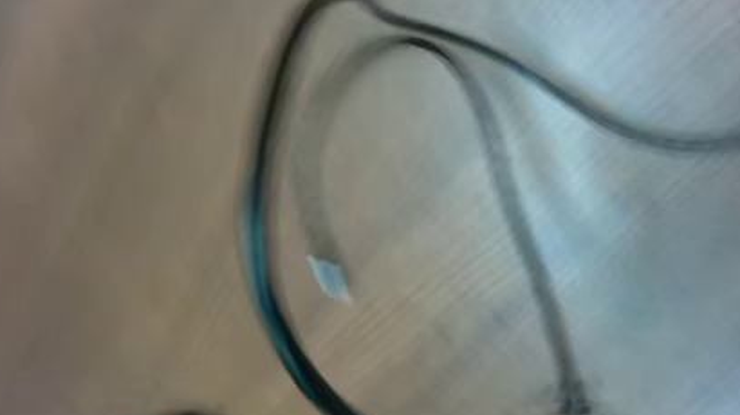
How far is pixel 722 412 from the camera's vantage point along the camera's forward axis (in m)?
0.299

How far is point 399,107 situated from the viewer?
1.171ft

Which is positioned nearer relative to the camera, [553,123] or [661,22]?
[661,22]

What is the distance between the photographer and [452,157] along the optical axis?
1.136 ft

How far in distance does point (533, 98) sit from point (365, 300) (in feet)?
0.552

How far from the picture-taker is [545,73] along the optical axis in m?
0.314

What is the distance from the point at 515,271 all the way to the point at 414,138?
0.328 ft

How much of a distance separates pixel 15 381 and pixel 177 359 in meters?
0.232

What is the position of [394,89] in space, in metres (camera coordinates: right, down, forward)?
(0.015, -0.071, 0.357)

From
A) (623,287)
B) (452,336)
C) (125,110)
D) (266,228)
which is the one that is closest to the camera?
(623,287)

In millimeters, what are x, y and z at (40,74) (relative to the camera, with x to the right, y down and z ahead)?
(-271, -109, 500)

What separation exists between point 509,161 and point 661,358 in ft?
0.449

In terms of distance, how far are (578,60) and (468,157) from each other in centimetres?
8.0

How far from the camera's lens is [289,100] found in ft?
1.287

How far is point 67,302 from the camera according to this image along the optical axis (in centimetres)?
53.5

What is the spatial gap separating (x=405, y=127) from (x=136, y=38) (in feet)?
0.743

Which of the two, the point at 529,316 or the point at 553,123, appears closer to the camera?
the point at 553,123

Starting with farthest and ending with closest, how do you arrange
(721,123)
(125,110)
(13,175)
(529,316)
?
1. (13,175)
2. (125,110)
3. (529,316)
4. (721,123)

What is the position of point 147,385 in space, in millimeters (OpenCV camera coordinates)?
(-190, 152, 504)

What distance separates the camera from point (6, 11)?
50.7 cm

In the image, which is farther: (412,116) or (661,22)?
(412,116)

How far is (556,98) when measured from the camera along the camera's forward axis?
314 mm

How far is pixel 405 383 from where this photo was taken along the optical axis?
1.267 ft
